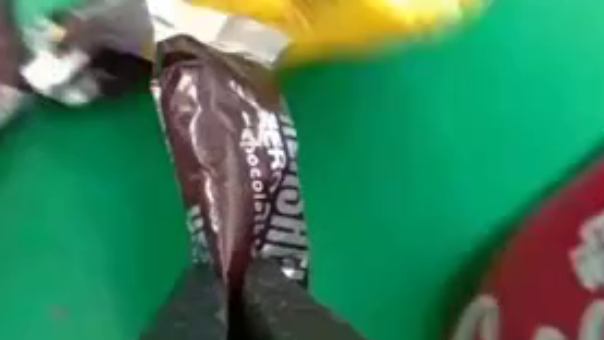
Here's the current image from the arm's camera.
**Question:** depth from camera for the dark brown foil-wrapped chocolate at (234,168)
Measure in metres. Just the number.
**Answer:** 0.106

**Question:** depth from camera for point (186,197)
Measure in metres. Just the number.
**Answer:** 0.106

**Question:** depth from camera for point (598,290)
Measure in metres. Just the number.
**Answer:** 0.107

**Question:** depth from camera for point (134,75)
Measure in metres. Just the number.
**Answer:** 0.160

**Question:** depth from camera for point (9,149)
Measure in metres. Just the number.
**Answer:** 0.152

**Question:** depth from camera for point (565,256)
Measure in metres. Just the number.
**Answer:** 0.114

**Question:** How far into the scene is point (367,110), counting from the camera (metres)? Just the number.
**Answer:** 0.184

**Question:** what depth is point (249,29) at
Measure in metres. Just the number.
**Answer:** 0.116

